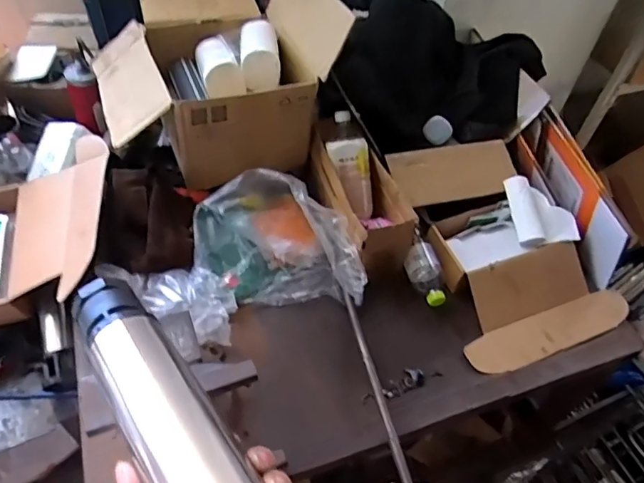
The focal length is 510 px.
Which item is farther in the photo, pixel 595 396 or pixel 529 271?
pixel 595 396

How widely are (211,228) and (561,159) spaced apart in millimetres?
763

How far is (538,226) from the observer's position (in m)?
1.014

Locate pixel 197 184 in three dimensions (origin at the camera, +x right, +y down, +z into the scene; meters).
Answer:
(-0.245, -0.113, 0.999)

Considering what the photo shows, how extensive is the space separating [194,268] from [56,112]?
60.0 centimetres

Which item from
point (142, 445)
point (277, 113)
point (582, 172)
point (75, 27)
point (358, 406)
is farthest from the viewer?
point (75, 27)

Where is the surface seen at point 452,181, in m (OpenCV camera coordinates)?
(0.271, -0.126, 1.064)

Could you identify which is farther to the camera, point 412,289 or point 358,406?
point 412,289

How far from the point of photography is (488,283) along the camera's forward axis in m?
0.934

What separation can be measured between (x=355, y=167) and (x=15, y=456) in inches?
39.59

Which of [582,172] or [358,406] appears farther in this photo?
[582,172]

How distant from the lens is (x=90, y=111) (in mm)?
1100

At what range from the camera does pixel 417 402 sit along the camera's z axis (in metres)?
0.829

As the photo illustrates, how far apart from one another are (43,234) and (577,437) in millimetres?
1204

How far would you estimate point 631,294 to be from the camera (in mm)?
2027

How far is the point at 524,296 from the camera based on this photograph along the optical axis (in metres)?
0.947

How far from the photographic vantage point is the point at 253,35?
1050 mm

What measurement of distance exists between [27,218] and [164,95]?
1.137 ft

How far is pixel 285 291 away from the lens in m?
0.942

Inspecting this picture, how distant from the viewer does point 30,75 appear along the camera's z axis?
114.6 centimetres

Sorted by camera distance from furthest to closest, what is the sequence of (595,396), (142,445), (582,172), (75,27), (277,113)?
(595,396)
(75,27)
(582,172)
(277,113)
(142,445)

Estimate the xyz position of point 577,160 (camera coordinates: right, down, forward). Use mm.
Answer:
(521, -165, 1043)

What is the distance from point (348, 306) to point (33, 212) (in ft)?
1.996
